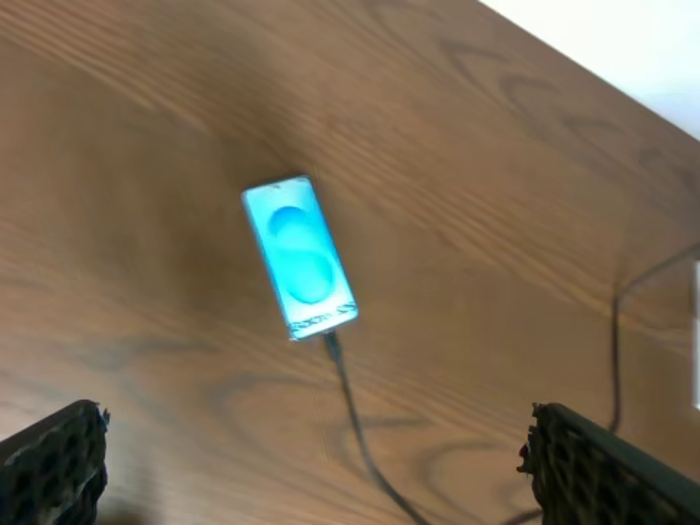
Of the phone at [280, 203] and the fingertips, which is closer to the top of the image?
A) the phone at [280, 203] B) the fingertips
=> A
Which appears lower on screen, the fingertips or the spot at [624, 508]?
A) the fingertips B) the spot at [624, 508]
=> B
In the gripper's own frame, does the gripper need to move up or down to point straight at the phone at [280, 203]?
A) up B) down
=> B
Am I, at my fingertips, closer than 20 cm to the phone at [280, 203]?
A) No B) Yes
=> A
